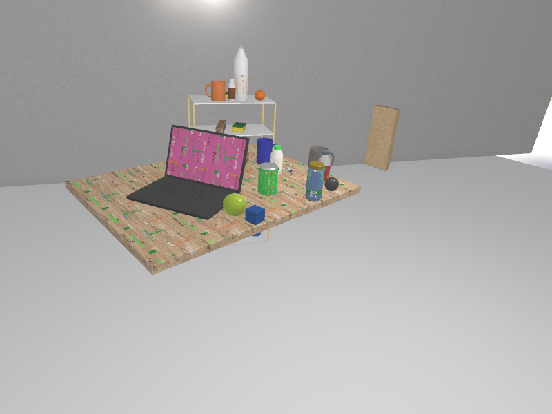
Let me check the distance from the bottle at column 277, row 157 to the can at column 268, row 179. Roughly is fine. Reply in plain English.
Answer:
Straight-line distance, the bottle at column 277, row 157 to the can at column 268, row 179: 23 centimeters.
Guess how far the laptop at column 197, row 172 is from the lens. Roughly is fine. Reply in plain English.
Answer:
The range from the camera to the laptop at column 197, row 172 is 149 centimeters.
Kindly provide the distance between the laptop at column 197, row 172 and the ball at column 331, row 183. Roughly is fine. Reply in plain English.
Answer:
The distance of the laptop at column 197, row 172 from the ball at column 331, row 183 is about 52 centimeters.
